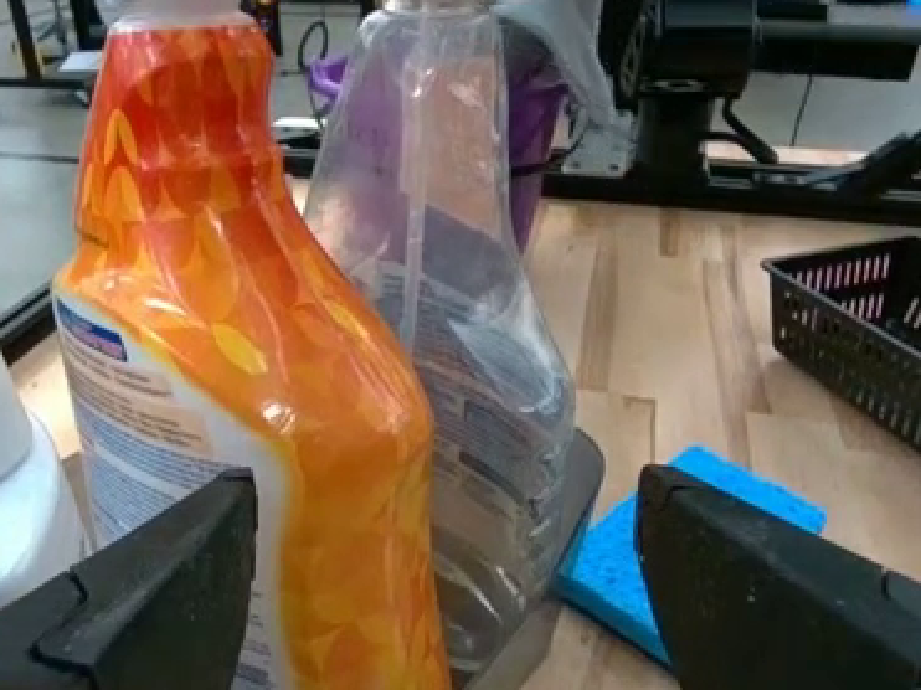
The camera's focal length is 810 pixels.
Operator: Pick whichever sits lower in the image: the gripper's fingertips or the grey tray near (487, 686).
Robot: the grey tray near (487, 686)
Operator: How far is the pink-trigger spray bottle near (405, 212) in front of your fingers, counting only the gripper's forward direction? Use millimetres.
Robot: 122 millimetres
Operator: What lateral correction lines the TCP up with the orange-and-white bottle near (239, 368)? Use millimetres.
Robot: left by 42 millimetres
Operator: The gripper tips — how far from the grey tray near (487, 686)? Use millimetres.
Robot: 162 millimetres
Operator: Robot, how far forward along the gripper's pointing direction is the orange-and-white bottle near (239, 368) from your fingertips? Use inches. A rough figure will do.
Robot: 3 inches
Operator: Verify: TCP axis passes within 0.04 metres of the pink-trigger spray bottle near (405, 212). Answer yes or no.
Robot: yes
